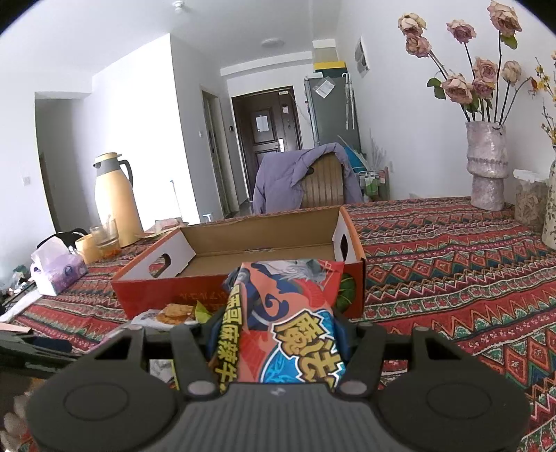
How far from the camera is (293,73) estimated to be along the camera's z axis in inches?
155.82

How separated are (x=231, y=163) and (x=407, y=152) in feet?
11.066

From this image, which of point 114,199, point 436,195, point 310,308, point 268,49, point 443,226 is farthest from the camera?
point 268,49

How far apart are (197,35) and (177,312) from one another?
3.634 metres

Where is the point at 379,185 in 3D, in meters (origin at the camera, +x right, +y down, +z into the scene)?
(0.813, -0.538, 1.942)

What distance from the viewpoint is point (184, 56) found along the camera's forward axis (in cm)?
248.6

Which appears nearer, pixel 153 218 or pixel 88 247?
pixel 88 247

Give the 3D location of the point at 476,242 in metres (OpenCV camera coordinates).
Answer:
(0.361, -0.016, 0.372)

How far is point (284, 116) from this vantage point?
172.67 inches

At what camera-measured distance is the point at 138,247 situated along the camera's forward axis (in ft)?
2.249

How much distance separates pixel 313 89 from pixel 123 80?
2.415 meters

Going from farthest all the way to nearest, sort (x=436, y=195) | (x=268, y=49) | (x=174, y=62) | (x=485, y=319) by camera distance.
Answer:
1. (x=268, y=49)
2. (x=174, y=62)
3. (x=436, y=195)
4. (x=485, y=319)

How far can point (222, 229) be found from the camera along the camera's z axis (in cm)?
49.8

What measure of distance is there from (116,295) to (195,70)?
147.60 inches

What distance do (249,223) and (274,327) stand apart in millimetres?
385

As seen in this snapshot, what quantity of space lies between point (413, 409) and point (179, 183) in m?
3.107

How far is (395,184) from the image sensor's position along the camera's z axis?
179.0cm

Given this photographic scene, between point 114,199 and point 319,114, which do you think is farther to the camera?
point 319,114

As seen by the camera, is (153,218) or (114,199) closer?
(114,199)

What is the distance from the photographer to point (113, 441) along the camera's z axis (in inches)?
1.25

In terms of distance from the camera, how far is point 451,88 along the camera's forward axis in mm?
375

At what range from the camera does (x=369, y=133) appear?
7.600 feet

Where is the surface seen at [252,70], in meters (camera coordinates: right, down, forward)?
(-0.480, -3.314, 3.877)
